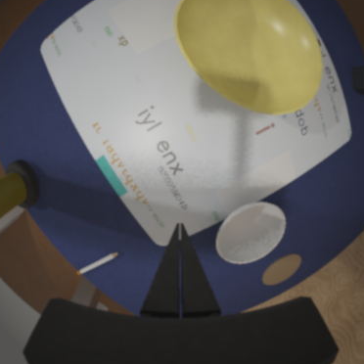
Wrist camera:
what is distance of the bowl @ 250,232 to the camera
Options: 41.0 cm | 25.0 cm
25.0 cm
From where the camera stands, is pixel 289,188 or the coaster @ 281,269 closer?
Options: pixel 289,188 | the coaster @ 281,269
pixel 289,188
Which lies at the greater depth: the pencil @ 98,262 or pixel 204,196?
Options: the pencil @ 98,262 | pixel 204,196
the pencil @ 98,262
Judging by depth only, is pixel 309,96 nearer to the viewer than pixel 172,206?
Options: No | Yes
Yes
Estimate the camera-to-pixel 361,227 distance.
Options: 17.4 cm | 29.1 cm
29.1 cm
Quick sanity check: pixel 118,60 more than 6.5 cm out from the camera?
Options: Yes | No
Yes
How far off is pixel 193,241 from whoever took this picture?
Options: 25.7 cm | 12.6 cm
25.7 cm
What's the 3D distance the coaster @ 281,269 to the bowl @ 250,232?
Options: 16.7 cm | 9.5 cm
16.7 cm
